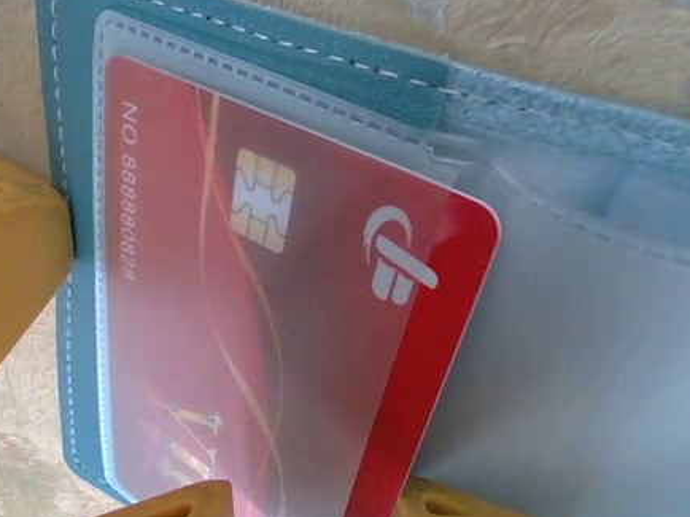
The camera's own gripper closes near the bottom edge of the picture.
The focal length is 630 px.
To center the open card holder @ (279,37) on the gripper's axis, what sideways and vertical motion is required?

left by 0.004 m, then up by 0.065 m

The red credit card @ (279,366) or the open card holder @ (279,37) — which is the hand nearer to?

the red credit card

